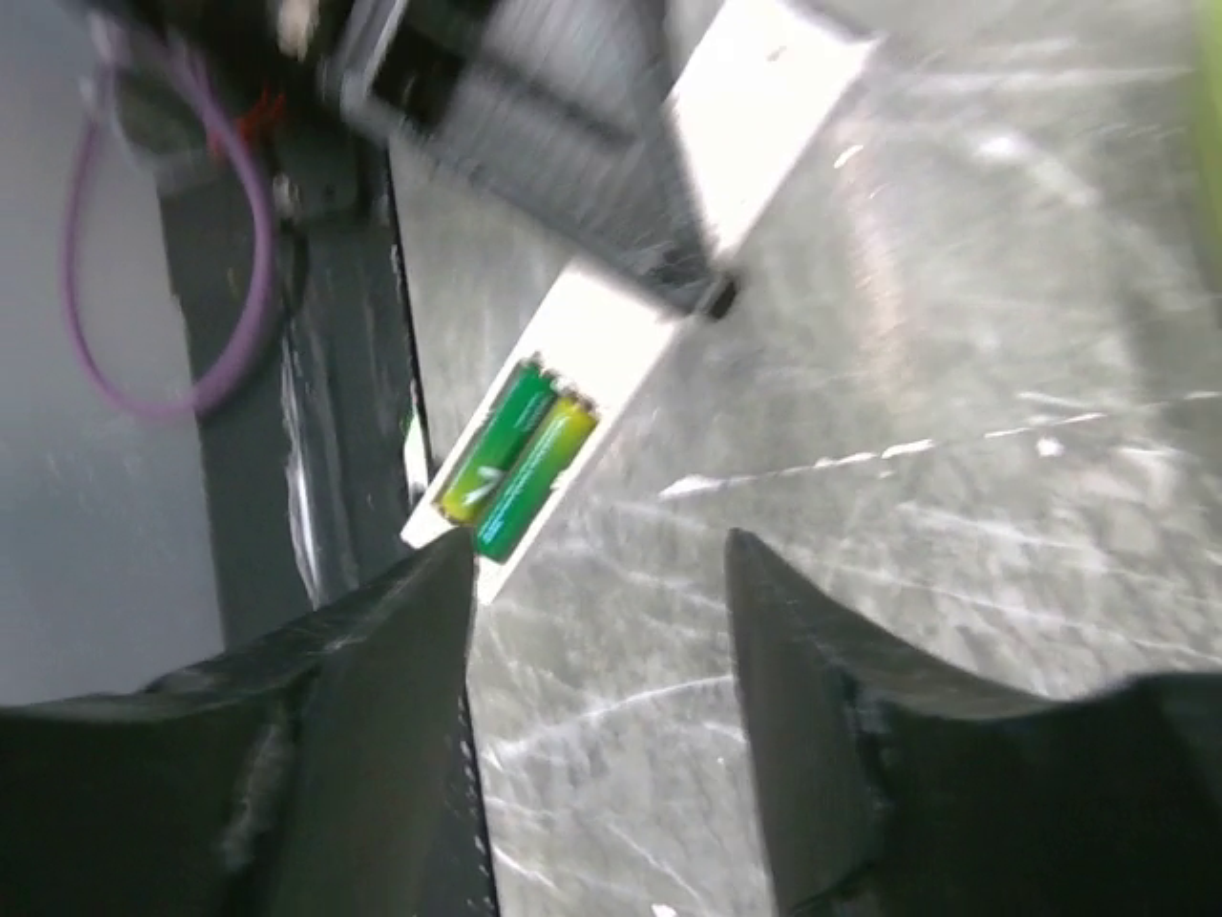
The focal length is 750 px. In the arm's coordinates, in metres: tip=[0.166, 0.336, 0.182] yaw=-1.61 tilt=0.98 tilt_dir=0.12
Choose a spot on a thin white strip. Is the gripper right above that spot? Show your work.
Thin white strip: pixel (770, 71)
Going straight down, the gripper lands at: (709, 532)
Offset right in the picture ≈ 0.035 m
Offset up in the picture ≈ 0.095 m
Picture right, in the arm's axes = (cos(yaw), sin(yaw)) = (cos(-1.61), sin(-1.61)) = (-0.039, -0.999)
Picture up, in the arm's axes = (-sin(yaw), cos(yaw)) = (0.999, -0.039)
Move = offset right × picture right + offset up × picture up = 0.035 × (-0.039, -0.999) + 0.095 × (0.999, -0.039) = (0.094, -0.039) m
Goal = tip + move = (0.166, 0.336) + (0.094, -0.039) = (0.260, 0.297) m
Length of the move = √(0.094² + (-0.039)²) = 0.102 m
Lined up (within 0.02 m)? 0.102 ≥ 0.02, so no
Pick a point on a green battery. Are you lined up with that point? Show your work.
Green battery: pixel (569, 421)
Going straight down, the gripper lands at: (709, 532)
Offset right in the picture ≈ -0.012 m
Offset up in the picture ≈ 0.029 m
Picture right, in the arm's axes = (cos(yaw), sin(yaw)) = (cos(-1.61), sin(-1.61)) = (-0.039, -0.999)
Picture up, in the arm's axes = (-sin(yaw), cos(yaw)) = (0.999, -0.039)
Move = offset right × picture right + offset up × picture up = -0.012 × (-0.039, -0.999) + 0.029 × (0.999, -0.039) = (0.029, 0.011) m
Goal = tip + move = (0.166, 0.336) + (0.029, 0.011) = (0.195, 0.347) m
Length of the move = √(0.029² + 0.011²) = 0.031 m
Lined up (within 0.02 m)? 0.031 ≥ 0.02, so no
